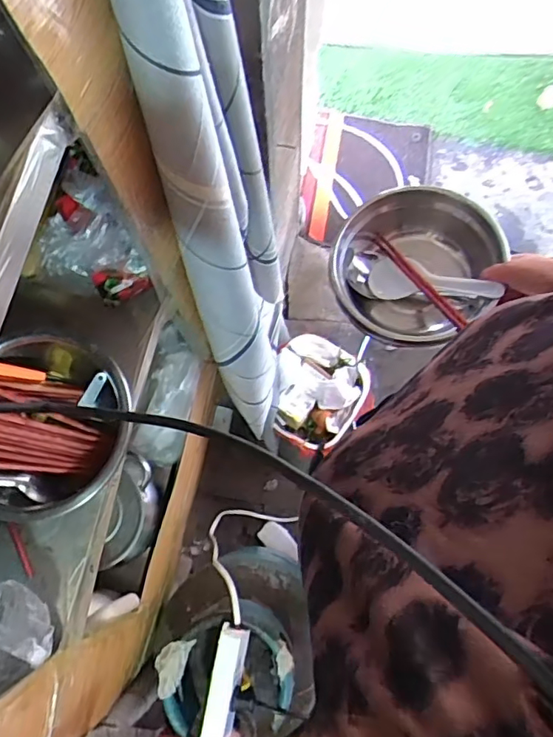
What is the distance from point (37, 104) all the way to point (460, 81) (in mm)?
1890

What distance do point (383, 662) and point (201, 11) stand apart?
44.9 centimetres

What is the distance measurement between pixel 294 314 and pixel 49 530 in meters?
1.064

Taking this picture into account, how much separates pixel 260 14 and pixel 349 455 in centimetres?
59.8

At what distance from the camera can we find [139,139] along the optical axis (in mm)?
475

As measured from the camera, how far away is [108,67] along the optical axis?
393 millimetres

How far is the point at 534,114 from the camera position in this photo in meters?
1.845

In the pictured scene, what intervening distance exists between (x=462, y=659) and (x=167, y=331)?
852 mm

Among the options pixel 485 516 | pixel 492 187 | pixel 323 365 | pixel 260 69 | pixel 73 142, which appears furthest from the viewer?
pixel 492 187

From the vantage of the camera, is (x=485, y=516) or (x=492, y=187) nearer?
(x=485, y=516)

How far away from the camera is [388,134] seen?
1.860m

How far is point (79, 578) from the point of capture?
0.672 m

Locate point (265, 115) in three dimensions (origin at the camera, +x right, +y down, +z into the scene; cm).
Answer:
(-1.8, -39.6, 85.9)

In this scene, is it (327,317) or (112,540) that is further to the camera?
(327,317)

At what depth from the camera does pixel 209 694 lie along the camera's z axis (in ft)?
2.892

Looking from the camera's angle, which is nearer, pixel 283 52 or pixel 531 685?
pixel 531 685

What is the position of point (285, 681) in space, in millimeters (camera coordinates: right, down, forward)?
(12, 454, 794)

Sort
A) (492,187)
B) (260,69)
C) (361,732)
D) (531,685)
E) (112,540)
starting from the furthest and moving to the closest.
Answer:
1. (492,187)
2. (112,540)
3. (260,69)
4. (361,732)
5. (531,685)

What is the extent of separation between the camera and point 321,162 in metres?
1.845

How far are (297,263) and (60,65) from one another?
1344mm

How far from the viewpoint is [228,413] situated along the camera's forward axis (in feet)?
5.146

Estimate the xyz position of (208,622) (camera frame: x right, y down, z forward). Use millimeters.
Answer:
(-100, 374, 809)

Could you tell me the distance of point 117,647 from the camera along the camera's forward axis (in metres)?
0.778
